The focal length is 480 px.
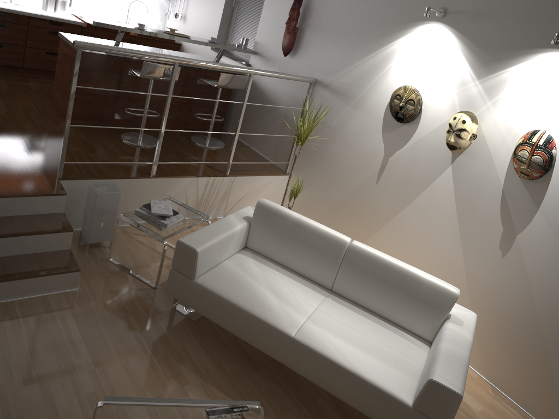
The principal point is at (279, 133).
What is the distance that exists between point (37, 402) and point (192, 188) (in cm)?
224

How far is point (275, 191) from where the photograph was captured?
5.02 meters

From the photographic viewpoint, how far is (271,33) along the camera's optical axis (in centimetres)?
539

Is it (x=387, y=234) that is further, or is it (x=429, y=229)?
(x=387, y=234)

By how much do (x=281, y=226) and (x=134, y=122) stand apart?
2.55 meters

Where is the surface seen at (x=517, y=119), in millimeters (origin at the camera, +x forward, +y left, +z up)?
(3263, -1623, 95)

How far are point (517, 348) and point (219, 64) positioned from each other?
306 cm

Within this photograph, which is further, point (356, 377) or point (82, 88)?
point (82, 88)

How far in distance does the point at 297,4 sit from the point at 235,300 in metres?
3.16

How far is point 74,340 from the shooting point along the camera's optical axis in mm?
2730

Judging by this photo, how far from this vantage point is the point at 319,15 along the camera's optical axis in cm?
480

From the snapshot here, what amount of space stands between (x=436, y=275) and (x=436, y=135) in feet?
3.54

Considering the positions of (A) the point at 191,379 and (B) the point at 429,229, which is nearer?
(A) the point at 191,379

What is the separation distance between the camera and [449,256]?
361 cm

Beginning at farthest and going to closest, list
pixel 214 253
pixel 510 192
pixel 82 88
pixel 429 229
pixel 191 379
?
pixel 82 88 > pixel 429 229 > pixel 510 192 > pixel 214 253 > pixel 191 379

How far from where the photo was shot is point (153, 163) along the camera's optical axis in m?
4.06

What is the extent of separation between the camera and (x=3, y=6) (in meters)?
5.62

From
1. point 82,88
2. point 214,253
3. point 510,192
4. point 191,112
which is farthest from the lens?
point 191,112

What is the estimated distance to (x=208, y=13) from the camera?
6457 millimetres

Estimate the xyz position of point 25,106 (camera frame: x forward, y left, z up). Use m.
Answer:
(4.94, 2.62, 0.28)

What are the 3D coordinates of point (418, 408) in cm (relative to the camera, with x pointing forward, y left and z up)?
(237, -69, -137)

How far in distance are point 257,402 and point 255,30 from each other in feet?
14.4

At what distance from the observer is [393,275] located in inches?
120
